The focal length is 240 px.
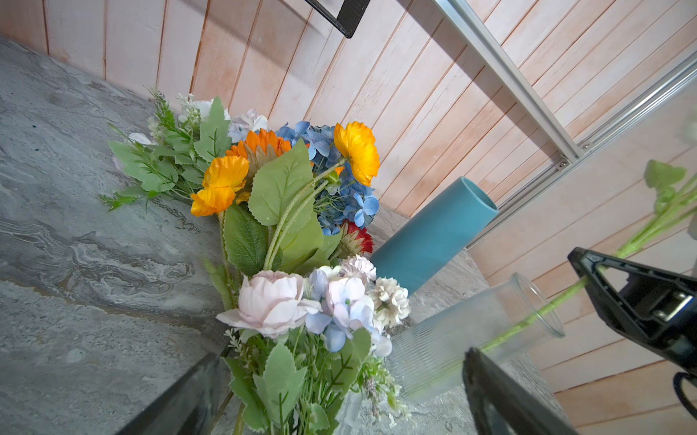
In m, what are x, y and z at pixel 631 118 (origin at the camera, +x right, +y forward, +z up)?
(0.731, 0.615, 0.250)

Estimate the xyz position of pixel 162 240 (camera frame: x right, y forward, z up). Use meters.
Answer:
(-0.206, 0.281, -0.017)

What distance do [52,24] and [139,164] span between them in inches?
12.34

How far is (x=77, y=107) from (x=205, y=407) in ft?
1.453

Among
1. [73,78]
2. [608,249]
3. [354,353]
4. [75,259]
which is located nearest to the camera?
[354,353]

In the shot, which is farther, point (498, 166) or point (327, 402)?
point (498, 166)

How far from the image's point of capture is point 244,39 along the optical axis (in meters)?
0.413

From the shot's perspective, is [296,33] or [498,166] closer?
[296,33]

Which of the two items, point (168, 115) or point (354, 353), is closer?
point (354, 353)

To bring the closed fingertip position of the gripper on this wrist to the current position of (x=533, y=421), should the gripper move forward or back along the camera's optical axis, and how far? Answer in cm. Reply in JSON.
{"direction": "back", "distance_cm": 3.3}

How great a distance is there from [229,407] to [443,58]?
623 millimetres

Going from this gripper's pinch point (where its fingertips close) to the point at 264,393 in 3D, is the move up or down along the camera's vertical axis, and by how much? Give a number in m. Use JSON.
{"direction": "down", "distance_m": 0.058}

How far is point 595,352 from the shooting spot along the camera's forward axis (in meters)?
0.582

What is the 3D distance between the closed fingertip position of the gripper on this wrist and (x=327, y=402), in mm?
130

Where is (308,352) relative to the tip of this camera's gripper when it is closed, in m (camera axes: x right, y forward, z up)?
(-0.023, 0.087, -0.038)

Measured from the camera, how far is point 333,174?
0.275 metres

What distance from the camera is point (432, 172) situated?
68.0 cm

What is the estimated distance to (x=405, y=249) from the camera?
39.7cm

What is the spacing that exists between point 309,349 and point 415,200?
0.629 meters

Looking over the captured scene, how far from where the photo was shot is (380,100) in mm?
524

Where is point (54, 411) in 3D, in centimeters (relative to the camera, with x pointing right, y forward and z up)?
(-19.9, 16.8, -12.2)

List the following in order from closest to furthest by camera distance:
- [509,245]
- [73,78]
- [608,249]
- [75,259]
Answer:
[75,259] < [73,78] < [608,249] < [509,245]

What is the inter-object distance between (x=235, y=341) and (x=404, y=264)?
0.281 metres

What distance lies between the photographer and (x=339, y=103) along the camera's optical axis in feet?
1.677

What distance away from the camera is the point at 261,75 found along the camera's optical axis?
45.3cm

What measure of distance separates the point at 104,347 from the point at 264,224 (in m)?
0.159

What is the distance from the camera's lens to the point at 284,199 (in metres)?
0.259
